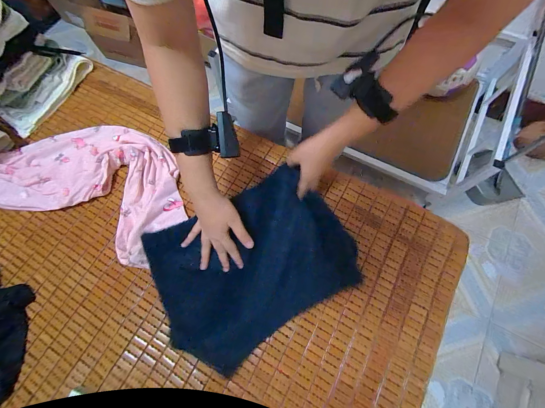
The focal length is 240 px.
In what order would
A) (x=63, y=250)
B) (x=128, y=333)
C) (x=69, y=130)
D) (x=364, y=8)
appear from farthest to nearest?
(x=69, y=130) > (x=63, y=250) > (x=128, y=333) > (x=364, y=8)

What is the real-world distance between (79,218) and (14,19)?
18.10 inches

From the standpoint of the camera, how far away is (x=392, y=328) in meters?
0.44

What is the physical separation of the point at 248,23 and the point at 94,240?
51.6cm

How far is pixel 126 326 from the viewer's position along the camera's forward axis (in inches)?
17.81

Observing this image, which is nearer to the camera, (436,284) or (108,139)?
(436,284)

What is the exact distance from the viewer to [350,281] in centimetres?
46.4

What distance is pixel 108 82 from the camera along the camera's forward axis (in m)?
0.64

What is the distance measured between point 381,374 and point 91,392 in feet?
1.68

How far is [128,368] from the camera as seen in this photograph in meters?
0.44

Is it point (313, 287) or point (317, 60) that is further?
point (313, 287)

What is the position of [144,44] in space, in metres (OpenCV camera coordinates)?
(-0.157, -0.197, 0.293)

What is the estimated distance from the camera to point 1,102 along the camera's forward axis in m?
0.57

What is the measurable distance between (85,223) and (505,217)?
1.47 m

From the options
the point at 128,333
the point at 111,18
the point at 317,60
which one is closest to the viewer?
the point at 317,60

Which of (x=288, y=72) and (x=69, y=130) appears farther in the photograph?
(x=69, y=130)

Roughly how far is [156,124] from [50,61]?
0.33 metres

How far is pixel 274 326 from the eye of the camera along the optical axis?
1.453 ft

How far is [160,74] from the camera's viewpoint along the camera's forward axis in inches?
12.14

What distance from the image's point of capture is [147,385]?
42.6 cm

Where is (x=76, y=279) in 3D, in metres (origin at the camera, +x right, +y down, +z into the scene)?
(-0.398, 0.153, 0.486)

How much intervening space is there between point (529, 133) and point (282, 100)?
3.734 feet

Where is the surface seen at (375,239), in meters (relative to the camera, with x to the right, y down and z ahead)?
(0.211, 0.073, 0.490)
